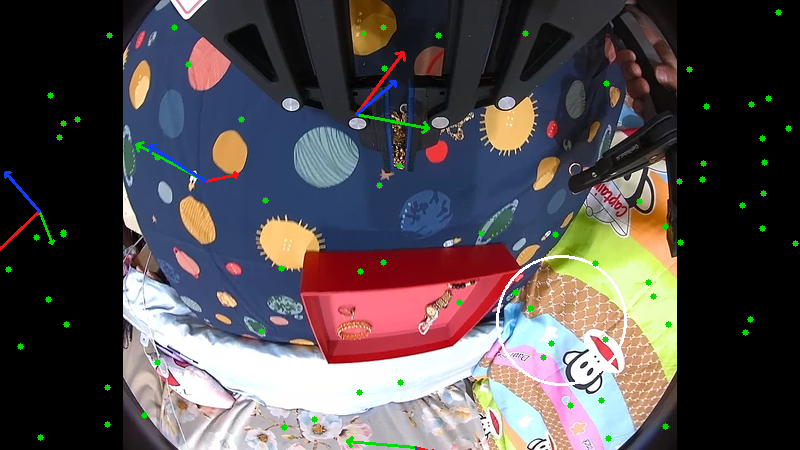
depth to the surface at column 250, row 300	22.7 cm.
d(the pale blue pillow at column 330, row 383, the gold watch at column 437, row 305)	44.8 cm.
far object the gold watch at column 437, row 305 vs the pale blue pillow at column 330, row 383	The pale blue pillow.
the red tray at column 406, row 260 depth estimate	20.9 cm.
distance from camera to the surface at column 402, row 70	12.4 cm.
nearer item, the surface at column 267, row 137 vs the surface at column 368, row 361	The surface at column 267, row 137.
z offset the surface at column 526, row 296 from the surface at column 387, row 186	20.8 cm.
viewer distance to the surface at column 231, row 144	12.0 cm.
